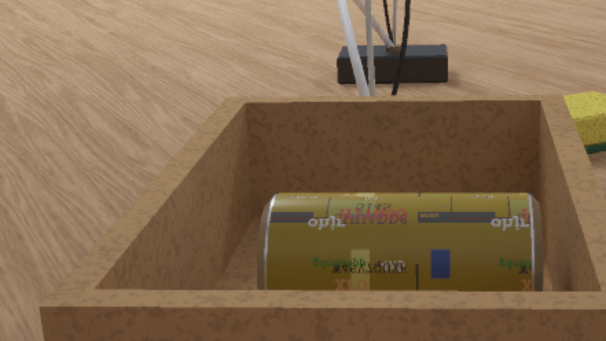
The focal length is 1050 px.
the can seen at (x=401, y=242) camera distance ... 440 millimeters
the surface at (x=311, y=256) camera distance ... 444 millimeters
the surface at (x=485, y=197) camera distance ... 455 millimeters
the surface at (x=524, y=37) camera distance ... 1202 millimeters
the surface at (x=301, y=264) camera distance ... 444 millimeters
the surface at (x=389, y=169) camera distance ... 621 millimeters
